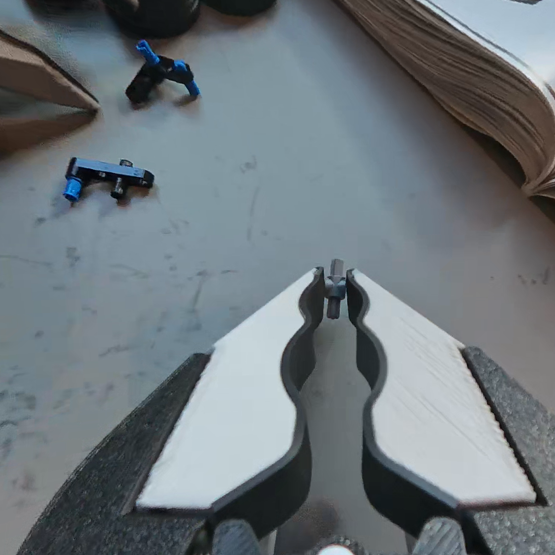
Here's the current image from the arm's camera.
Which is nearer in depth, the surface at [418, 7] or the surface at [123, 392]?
It looks like the surface at [123, 392] is nearer.

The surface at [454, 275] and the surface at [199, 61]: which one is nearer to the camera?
The surface at [454, 275] is nearer the lens.

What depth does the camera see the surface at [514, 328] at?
I'd estimate 15.9cm.

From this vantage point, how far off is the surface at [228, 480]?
6.5cm, roughly.

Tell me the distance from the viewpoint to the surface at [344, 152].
Close to 19.2cm.

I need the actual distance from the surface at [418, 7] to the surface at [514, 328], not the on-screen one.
They're about 15.2cm apart.

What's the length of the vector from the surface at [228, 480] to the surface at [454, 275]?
Approximately 13.9cm.

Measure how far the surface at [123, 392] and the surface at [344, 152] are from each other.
13.9cm

